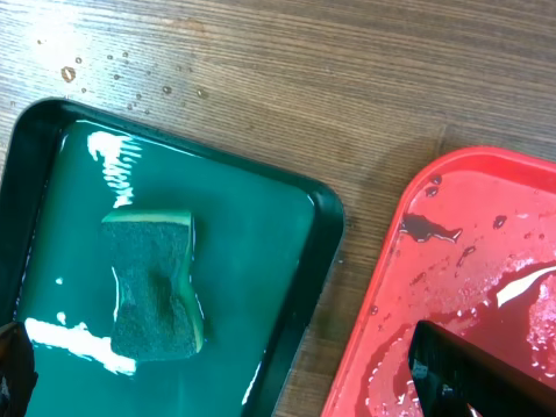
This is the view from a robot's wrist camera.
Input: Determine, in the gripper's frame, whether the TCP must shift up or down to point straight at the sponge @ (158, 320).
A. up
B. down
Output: B
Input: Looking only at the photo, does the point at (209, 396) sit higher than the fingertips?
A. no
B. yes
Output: A
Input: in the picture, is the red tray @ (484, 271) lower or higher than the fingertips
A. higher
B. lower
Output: A
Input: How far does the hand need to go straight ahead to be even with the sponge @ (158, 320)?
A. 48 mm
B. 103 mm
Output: B
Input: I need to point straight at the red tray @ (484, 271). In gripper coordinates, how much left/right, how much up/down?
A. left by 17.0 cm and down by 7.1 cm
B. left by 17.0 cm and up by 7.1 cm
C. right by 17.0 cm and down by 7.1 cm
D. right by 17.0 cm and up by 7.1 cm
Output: C
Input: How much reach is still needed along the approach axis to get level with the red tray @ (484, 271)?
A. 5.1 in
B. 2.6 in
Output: A
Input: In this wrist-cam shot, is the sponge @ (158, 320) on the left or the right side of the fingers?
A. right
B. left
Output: B
